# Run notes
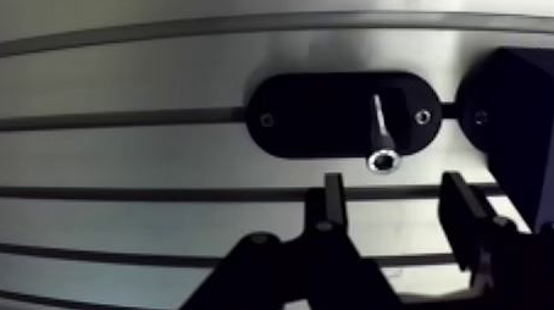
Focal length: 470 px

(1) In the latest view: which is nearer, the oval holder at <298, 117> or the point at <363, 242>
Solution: The oval holder at <298, 117>.
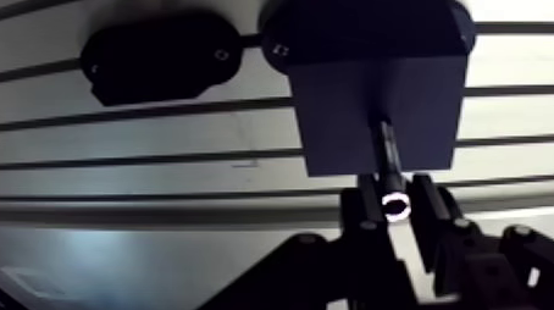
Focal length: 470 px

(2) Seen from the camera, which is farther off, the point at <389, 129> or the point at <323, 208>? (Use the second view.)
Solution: The point at <323, 208>.
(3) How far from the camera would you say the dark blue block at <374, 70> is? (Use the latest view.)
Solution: 184 mm.
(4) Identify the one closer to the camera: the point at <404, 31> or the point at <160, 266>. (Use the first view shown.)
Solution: The point at <404, 31>.
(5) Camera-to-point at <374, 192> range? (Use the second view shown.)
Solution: 158 mm.
